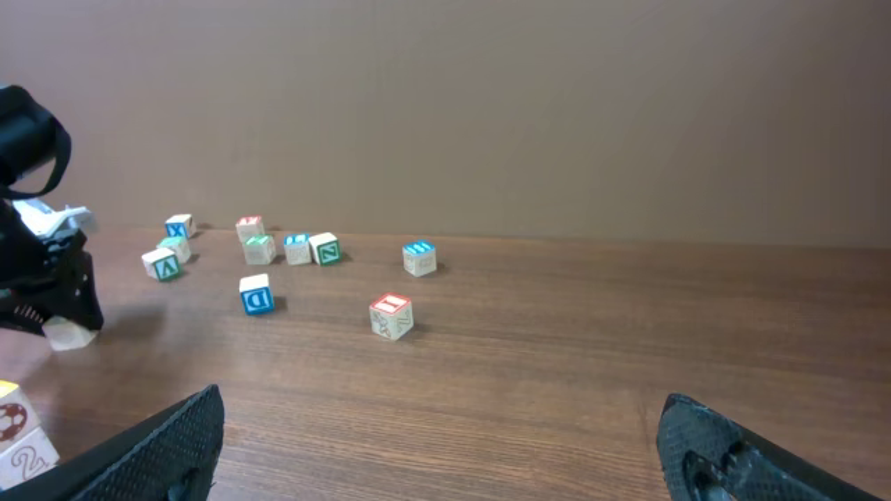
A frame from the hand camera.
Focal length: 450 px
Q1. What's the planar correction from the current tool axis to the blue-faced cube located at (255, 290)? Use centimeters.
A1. 20.0 centimetres to the left, 16.7 centimetres down

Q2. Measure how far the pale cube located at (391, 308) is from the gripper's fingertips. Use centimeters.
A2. 33.6 centimetres

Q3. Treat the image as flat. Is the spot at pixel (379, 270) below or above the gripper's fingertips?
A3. above

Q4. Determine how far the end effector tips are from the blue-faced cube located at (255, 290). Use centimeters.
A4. 43.1 centimetres

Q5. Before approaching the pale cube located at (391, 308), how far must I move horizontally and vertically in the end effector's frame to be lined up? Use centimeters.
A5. 4.9 centimetres to the left, 15.7 centimetres down

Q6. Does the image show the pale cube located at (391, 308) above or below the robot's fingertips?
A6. above

